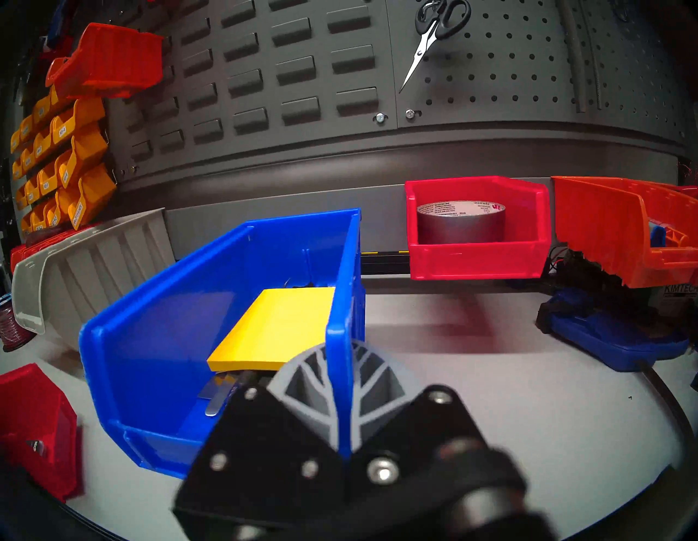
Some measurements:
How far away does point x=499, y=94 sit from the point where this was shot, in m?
0.271 m
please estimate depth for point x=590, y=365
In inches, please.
8.1 in
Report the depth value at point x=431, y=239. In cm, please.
22.9 cm
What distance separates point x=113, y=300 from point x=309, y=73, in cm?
38.6 cm
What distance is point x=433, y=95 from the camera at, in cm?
28.8 cm
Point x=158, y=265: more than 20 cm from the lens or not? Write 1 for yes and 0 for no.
1
